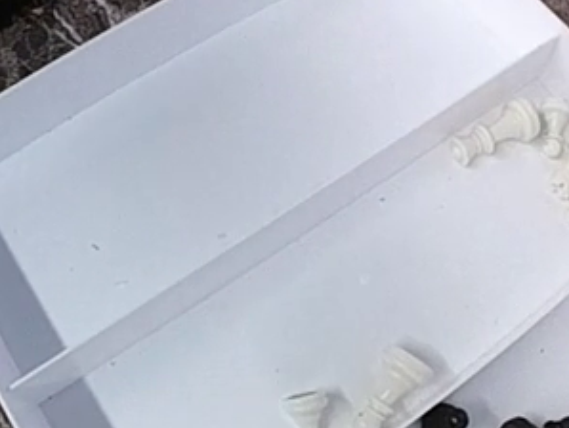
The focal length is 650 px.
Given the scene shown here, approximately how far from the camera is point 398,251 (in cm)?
25.0

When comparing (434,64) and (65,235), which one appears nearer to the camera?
(65,235)

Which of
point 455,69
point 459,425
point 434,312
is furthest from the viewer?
point 455,69

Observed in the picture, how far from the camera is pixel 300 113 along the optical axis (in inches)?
10.77

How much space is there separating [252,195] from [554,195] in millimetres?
128

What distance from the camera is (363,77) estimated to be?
0.928ft

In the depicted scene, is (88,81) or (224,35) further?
(224,35)

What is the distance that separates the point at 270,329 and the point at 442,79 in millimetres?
136

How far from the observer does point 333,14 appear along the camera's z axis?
0.297m

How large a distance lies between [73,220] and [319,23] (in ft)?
0.465

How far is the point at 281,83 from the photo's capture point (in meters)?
0.280

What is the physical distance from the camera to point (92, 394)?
222mm

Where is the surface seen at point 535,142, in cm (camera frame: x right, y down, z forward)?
(11.0, -3.2, 27.3)

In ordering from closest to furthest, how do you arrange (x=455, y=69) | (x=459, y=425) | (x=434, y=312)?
(x=459, y=425) → (x=434, y=312) → (x=455, y=69)

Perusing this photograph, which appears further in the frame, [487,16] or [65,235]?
[487,16]

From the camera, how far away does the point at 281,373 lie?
0.229 metres

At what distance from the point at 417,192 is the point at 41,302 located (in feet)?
0.506

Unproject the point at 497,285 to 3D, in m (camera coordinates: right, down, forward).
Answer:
(0.084, 0.026, 0.247)

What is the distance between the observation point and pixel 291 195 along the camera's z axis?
10.17 inches

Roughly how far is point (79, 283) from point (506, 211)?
6.81 inches

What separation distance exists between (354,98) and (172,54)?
0.081 metres

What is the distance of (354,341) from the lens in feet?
0.772

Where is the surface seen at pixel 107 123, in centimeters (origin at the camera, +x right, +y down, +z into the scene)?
(-7.4, -3.9, 26.8)
